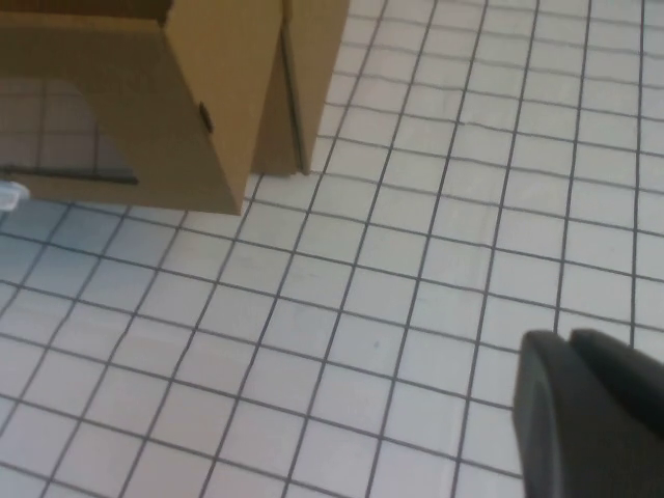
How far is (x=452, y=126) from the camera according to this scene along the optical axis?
20.64 inches

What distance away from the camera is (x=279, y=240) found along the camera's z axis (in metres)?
0.477

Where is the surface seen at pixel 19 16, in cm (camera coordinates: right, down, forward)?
(-10.9, -8.6, 22.5)

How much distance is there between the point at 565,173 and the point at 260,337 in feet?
0.873

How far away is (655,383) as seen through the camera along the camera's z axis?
92 millimetres

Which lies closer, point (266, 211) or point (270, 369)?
point (270, 369)

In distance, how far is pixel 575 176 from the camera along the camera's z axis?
48.5 centimetres

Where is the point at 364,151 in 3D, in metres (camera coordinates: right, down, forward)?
(0.034, -0.086, 0.517)

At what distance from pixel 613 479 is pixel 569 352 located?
0.036 meters

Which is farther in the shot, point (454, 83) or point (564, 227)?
point (454, 83)

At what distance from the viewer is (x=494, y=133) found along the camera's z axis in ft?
1.691

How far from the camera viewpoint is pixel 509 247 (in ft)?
1.497

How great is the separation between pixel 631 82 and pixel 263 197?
32.5 cm

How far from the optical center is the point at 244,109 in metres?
0.314

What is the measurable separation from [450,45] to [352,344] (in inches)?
12.23

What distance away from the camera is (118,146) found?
0.287m

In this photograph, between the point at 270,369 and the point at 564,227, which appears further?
the point at 564,227

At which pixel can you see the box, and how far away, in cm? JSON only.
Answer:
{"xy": [244, 103], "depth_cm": 31.5}

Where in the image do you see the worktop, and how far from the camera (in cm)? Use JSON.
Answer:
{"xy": [415, 259], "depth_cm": 45.7}
